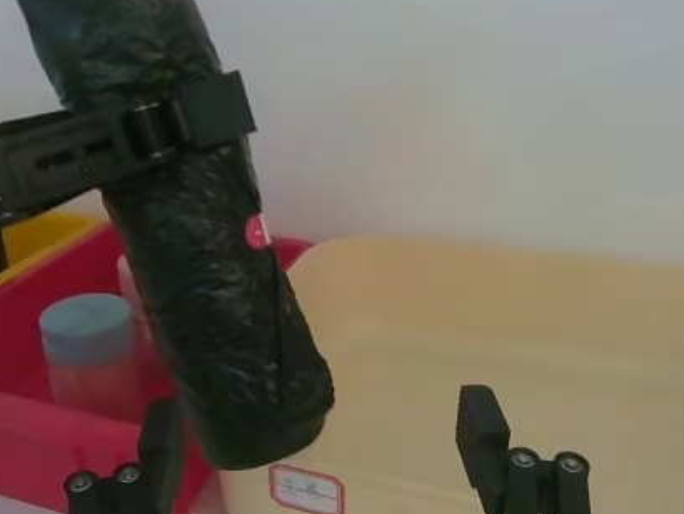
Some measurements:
**The surface at (492, 35) or the garbage bag @ (199, 264), which one's closer?**
the garbage bag @ (199, 264)

**From this vantage point, how far off is the cream tub @ (629, 354)? Use cm.**
roughly 45 cm

